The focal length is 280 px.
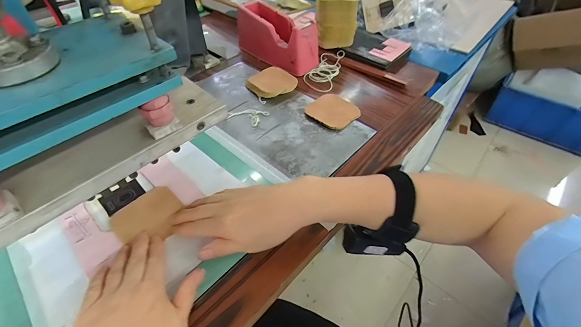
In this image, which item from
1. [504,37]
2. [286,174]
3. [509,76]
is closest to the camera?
[286,174]

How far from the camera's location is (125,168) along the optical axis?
28.8cm

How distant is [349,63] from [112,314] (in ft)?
1.86

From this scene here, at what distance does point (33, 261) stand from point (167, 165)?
0.603ft

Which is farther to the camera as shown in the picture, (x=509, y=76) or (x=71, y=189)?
(x=509, y=76)

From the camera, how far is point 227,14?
77.2cm

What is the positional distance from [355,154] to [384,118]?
0.364ft

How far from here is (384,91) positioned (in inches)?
21.67

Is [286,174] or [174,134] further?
[286,174]

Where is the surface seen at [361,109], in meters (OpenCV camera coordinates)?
(0.130, -0.099, 0.518)

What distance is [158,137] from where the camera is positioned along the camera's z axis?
0.999 feet

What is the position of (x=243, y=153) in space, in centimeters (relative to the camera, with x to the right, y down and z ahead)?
(-7.3, -1.5, 43.7)

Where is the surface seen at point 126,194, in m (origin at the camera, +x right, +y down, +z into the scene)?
(-0.226, 0.043, 0.387)

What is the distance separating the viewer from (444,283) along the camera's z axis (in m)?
1.04

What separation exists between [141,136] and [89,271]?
16.3 cm

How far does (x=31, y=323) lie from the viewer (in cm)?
28.6

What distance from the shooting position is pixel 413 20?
64.6 centimetres

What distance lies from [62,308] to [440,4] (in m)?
0.86

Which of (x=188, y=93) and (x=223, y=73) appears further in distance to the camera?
(x=223, y=73)

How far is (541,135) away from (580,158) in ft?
0.81

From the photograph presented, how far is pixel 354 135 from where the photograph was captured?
46.6cm

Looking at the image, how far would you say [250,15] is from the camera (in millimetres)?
586

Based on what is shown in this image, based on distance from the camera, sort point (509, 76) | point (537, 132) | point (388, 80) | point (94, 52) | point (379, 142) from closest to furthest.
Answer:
point (94, 52)
point (379, 142)
point (388, 80)
point (509, 76)
point (537, 132)
